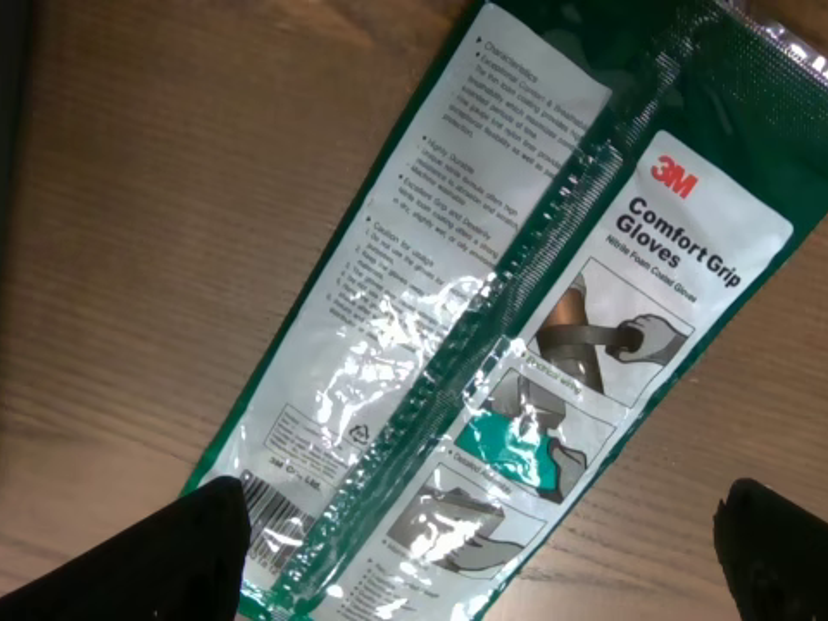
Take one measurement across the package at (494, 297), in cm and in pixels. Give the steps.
Physical size ≈ 13.1 cm
Endpoints: (364, 185), (639, 423)
Size in the image = √((639 − 364)² + (423 − 185)²) = 364 px
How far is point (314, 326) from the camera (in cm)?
20.3
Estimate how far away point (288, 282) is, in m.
0.211
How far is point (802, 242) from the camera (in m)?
0.198
